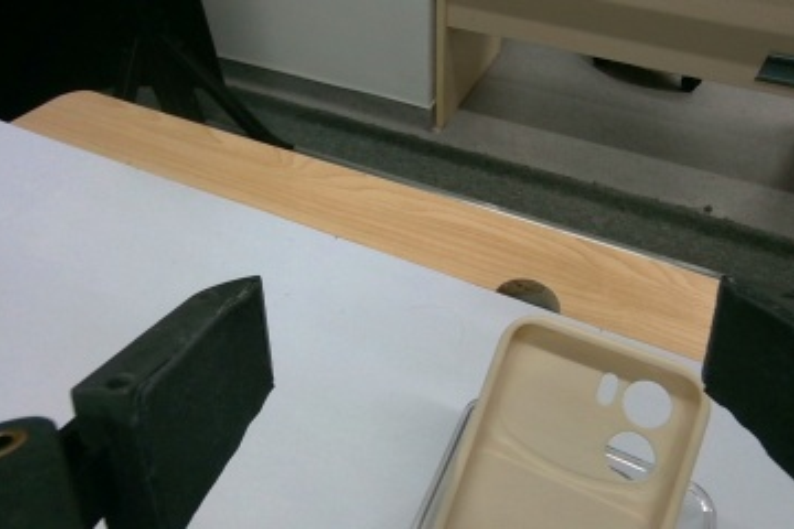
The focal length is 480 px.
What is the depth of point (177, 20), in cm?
131.7
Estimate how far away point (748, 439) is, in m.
0.266
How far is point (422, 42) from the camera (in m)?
1.354
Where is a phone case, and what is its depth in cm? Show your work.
Pixel: (572, 430)
Edges: (472, 416), (684, 492)
Span in the image = sqrt((684 - 472)^2 + (492 - 416)^2) = 225 px
True span ≈ 8.1 cm
Depth = focal length * true span / span in the image = 480 * 8.1 / 225 = 17.3 cm
